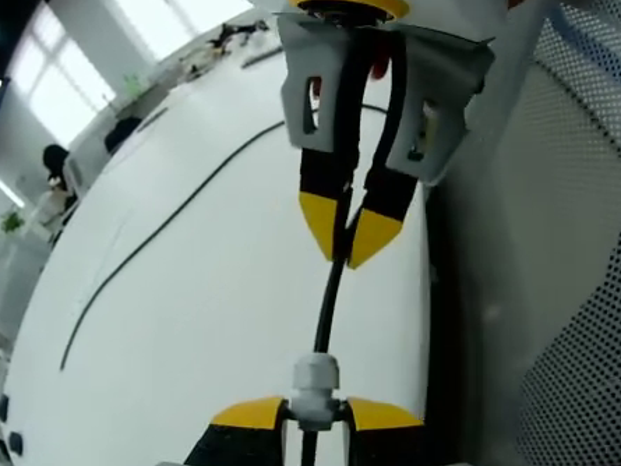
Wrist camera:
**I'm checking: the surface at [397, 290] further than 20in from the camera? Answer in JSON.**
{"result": false}

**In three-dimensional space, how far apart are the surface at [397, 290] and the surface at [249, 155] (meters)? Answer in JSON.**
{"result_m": 0.335}

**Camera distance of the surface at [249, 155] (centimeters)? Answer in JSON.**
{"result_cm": 45.9}

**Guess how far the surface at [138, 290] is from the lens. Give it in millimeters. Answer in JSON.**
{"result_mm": 368}

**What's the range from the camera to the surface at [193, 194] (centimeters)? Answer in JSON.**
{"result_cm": 45.8}

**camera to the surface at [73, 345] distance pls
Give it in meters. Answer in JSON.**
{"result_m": 0.372}

